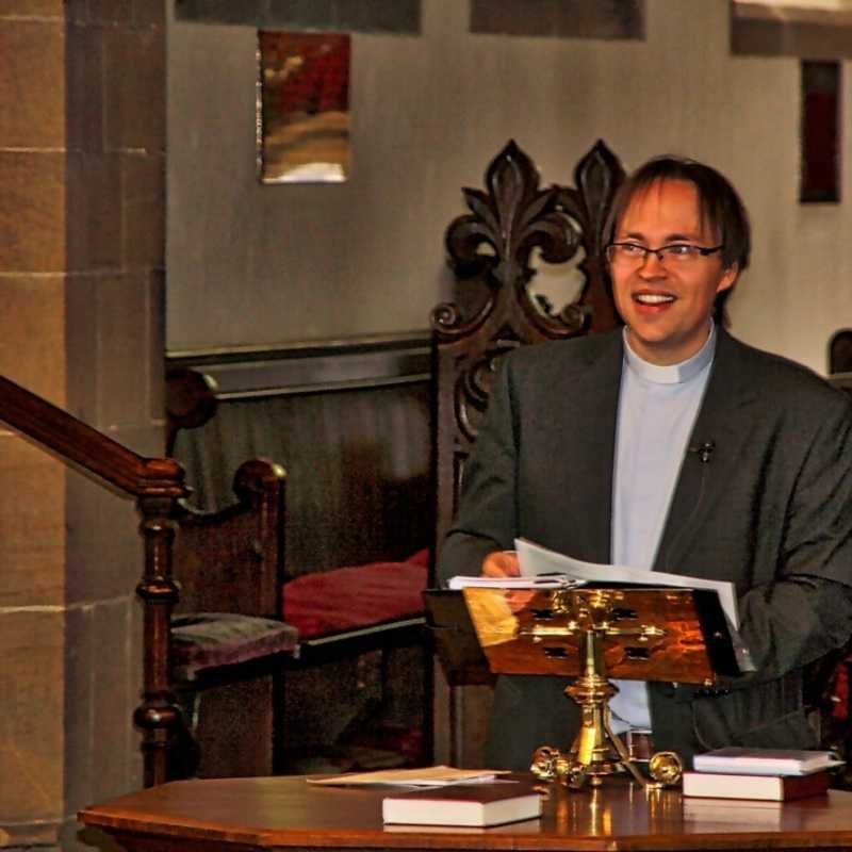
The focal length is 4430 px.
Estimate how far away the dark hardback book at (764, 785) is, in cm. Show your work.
Endpoints: (682, 787), (828, 787)
Physical span ~ 20.9 cm
Apparent span = 828 - 682 = 146 px
Distance from the camera = focal length * physical span / apparent span = 4430 * 20.9 / 146 = 634.2 cm
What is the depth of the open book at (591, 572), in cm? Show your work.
Endpoints: (514, 543), (744, 644)
Physical span ~ 36.3 cm
Apparent span = sqrt((744 - 514)**2 + (644 - 543)**2) = 251 px
Distance from the camera = focal length * physical span / apparent span = 4430 * 36.3 / 251 = 640.7 cm
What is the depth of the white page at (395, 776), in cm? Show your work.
Endpoints: (314, 785), (506, 772)
Physical span ~ 28.4 cm
Apparent span = sqrt((506 - 314)**2 + (785 - 772)**2) = 192 px
Distance from the camera = focal length * physical span / apparent span = 4430 * 28.4 / 192 = 655.3 cm
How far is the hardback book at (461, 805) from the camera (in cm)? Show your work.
Endpoints: (382, 811), (542, 802)
Physical span ~ 21.4 cm
Apparent span = sqrt((542 - 382)**2 + (811 - 802)**2) = 160 px
Distance from the camera = focal length * physical span / apparent span = 4430 * 21.4 / 160 = 592.5 cm
